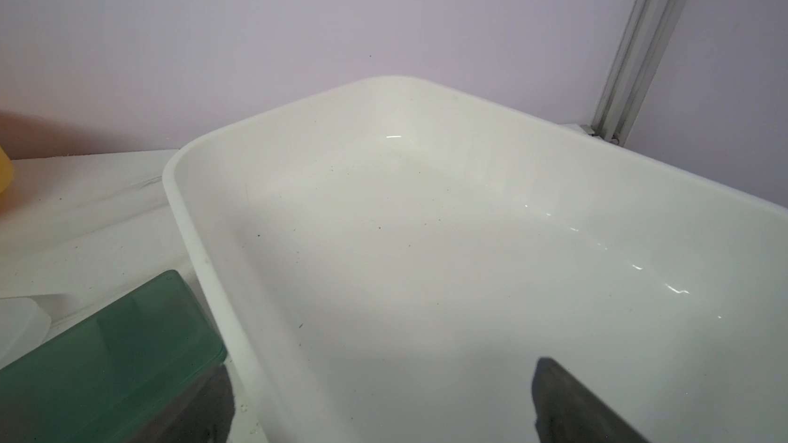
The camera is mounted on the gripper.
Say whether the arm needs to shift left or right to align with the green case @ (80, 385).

left

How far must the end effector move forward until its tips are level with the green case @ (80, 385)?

52 millimetres

